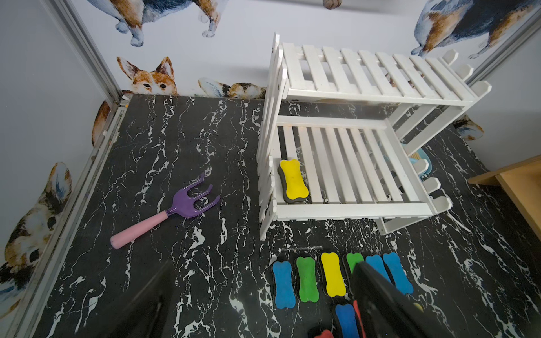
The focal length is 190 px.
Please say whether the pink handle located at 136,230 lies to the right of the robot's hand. Nope
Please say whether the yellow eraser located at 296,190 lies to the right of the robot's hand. Yep
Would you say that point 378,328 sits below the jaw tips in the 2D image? Yep.
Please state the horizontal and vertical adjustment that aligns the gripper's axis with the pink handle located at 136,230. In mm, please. Aligning the claw with the pink handle located at 136,230 in the gripper frame takes 250 millimetres left and 185 millimetres down.
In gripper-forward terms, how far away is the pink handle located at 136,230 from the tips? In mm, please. Along where the gripper points, the separation between its tips and the pink handle located at 136,230 is 213 millimetres.
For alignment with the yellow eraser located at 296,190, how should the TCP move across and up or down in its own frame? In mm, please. The sideways and vertical offset from the gripper's axis to the yellow eraser located at 296,190 is 50 millimetres right and 83 millimetres down.
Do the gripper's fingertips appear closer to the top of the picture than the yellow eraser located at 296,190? Nope.
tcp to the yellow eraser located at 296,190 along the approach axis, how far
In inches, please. Along the gripper's pointing direction, the yellow eraser located at 296,190 lies ahead of the fingertips by 7.5 inches.
